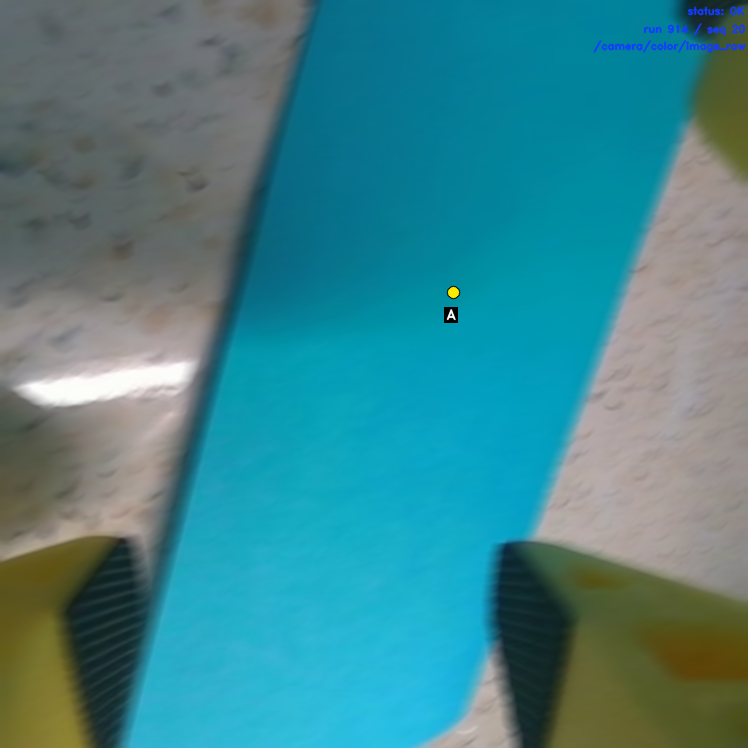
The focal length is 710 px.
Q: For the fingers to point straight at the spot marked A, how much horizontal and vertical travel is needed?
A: Right 2.4 centimeters, up 1.7 centimeters
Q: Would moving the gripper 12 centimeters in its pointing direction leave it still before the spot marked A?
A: No
